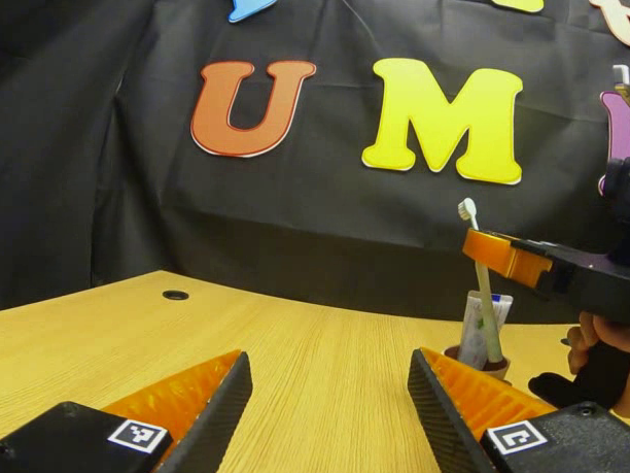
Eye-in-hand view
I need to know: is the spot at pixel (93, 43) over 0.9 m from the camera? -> no
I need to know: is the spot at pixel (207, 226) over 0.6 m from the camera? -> yes
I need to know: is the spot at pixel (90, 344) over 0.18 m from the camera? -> yes
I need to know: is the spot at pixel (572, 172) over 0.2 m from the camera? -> yes
